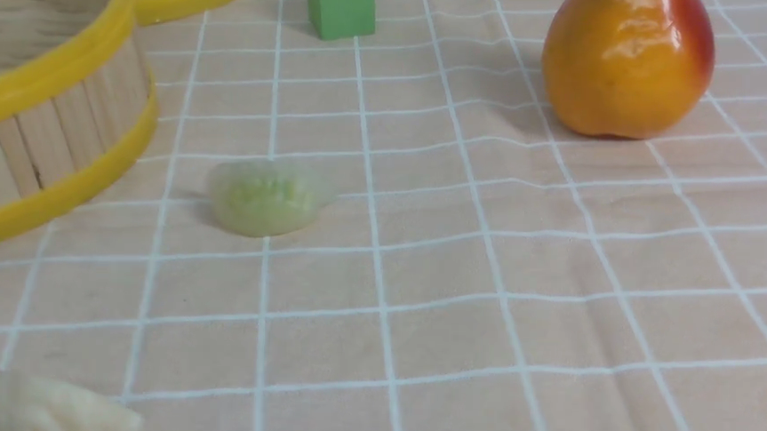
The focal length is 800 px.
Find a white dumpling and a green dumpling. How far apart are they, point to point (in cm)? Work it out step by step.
White dumpling: pixel (44, 422), depth ≈ 26.5 cm
Green dumpling: pixel (266, 197), depth ≈ 35.4 cm
Difference across the image ≈ 10.7 cm
Depth difference = 35.4 - 26.5 = 8.9 cm
Total distance = √(difference across the image² + depth difference²) = √(10.7² + 8.9²) = 13.9 cm
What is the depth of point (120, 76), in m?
0.381
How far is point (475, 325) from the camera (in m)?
0.316
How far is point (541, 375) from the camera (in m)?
0.296
